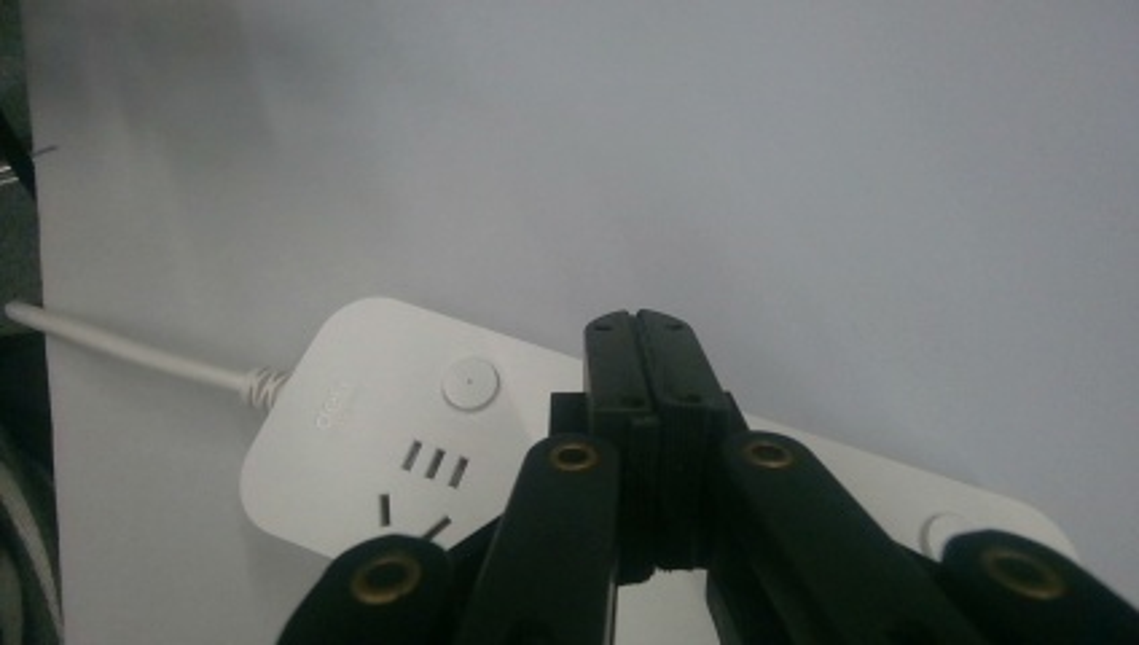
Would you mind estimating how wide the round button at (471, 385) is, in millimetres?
14 mm
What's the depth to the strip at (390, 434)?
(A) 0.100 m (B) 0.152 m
B
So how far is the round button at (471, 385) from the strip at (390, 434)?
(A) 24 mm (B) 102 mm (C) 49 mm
A
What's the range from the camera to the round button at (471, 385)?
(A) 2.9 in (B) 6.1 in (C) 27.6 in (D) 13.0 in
B
